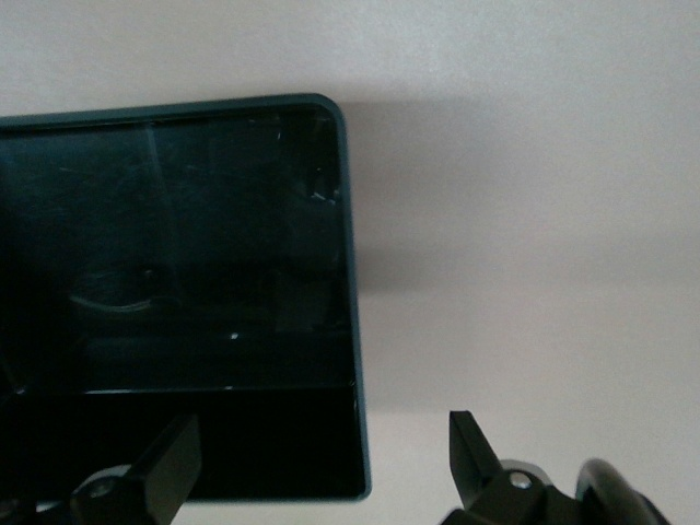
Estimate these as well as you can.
Is the point at <19, 370> less than 60 cm out from the lens? Return a boolean.
Answer:
True
Determine whether the point at <456, 462> is positioned farther from the camera than the point at <191, 81>. Return a boolean.
Answer:
False
Checking: how far is the point at <486, 77> from my camera right now (centimetres)? Leave out the unit.
Answer:
26.6
Out of the point at <662, 265> and the point at <175, 36>, which one is the farther away?
Answer:
point at <662, 265>
Along the viewing direction, how far away is the point at <496, 324> (centimetres)? Leave out the unit.
Answer:
34.0
Based on this photo, what's the distance between the point at <486, 77> and the point at <175, 36> (centimetres)? Leave out the unit.
Answer:
19.7
